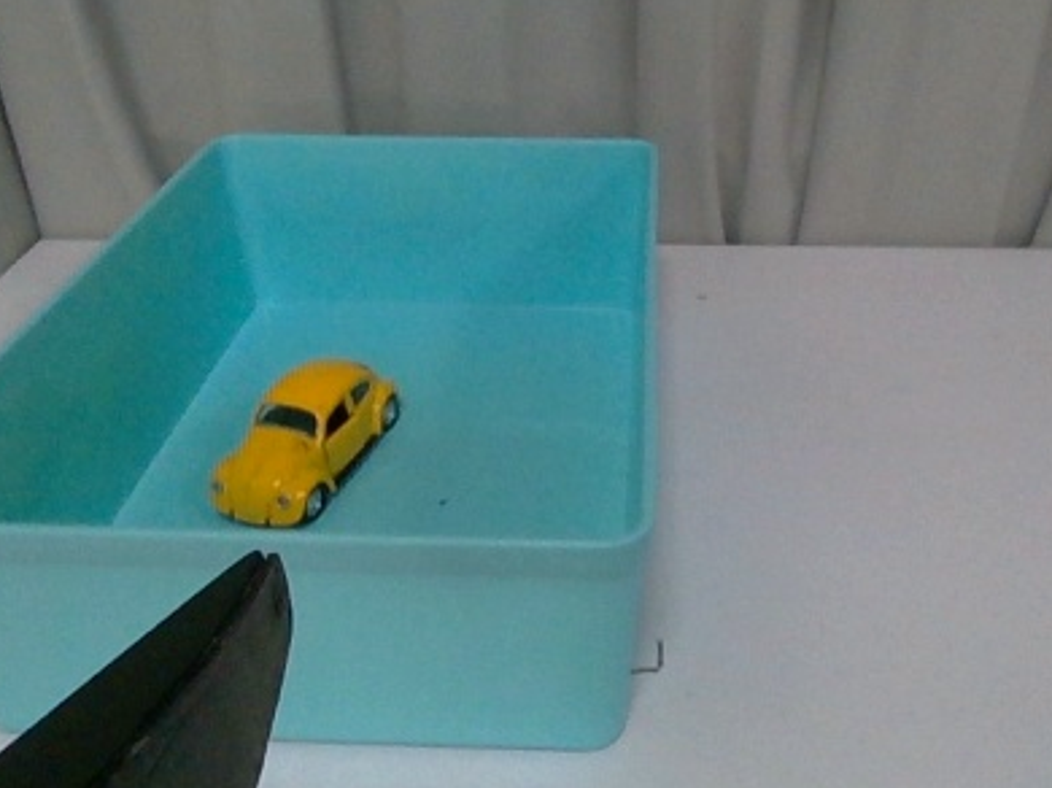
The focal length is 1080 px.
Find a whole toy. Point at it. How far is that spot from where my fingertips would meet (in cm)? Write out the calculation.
Where the fingertips would meet: pixel (703, 561), depth: about 10.2 cm
Whole toy: pixel (325, 411), depth: about 45.2 cm
Forward = object depth - fingertip depth = 45.2 - 10.2 = 35.0 cm
Right of the fingertips: about -12.8 cm
Down from the fingertips: about 1.1 cm
Total distance = sqrt(forward^2 + right^2 + down^2) = sqrt(35.0^2 + (-12.8)^2 + 1.1^2) = 37.3 cm
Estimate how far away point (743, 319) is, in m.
0.649
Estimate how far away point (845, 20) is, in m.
0.584
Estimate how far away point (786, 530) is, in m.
0.481
